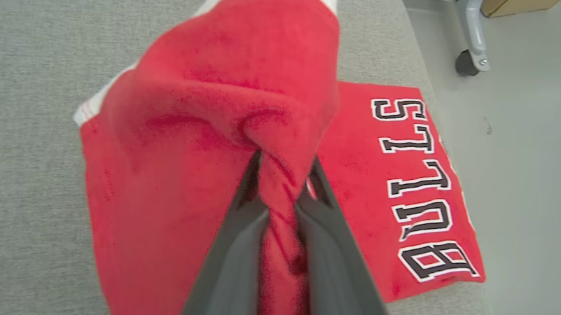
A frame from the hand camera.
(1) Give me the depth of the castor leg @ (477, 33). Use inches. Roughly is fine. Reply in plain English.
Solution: From where the picture was taken, the castor leg @ (477, 33) is about 33 in away.
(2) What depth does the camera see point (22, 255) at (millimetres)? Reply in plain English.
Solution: The depth of point (22, 255) is 199 mm.
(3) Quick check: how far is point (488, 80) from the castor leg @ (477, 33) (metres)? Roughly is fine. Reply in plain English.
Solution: The actual distance between point (488, 80) and the castor leg @ (477, 33) is close to 0.14 m.
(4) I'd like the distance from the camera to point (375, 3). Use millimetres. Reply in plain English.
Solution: In camera coordinates, point (375, 3) has a depth of 354 mm.
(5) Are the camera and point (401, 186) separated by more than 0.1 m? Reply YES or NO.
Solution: YES
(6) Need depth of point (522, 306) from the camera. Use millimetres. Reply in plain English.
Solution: In this image, the depth of point (522, 306) is roughly 763 mm.
